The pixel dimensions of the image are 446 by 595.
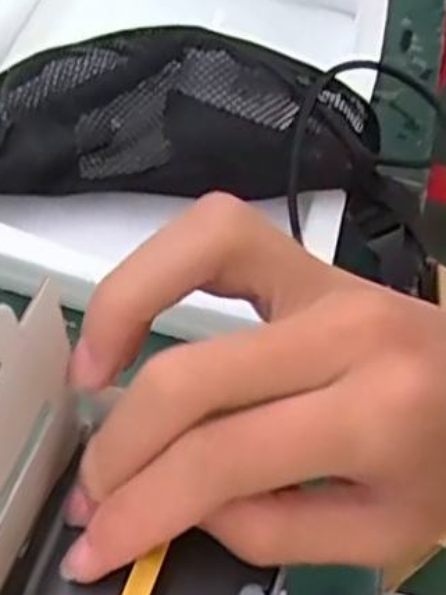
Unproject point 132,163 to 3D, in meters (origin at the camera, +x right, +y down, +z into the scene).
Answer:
(-0.060, -0.087, 0.526)

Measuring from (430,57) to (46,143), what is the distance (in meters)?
0.366

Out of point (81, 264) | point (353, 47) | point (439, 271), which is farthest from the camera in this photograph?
point (439, 271)

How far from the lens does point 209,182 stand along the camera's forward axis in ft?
1.735

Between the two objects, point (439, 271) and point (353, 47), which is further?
point (439, 271)

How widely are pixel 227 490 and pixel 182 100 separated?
342mm

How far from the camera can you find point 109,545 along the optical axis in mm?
195

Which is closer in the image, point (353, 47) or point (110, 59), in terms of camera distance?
point (110, 59)

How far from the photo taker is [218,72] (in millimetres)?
490

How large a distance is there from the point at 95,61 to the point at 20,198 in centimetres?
9.9

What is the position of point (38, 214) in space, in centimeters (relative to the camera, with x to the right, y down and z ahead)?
(-11.8, -5.2, 50.2)

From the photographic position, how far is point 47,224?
0.497 metres

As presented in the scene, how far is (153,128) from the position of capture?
506 mm

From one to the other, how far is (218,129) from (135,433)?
0.336 metres

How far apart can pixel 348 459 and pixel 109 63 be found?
0.376 metres

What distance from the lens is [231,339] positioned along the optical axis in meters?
0.198

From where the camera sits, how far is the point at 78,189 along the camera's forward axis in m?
0.516

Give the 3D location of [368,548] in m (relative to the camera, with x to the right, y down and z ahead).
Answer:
(0.040, 0.069, 0.217)

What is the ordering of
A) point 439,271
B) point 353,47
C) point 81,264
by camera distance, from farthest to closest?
point 439,271 → point 353,47 → point 81,264

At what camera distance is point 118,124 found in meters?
0.507

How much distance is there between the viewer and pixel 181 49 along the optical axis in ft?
1.552

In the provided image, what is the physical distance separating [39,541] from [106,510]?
3.6cm

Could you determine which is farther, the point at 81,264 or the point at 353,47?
the point at 353,47
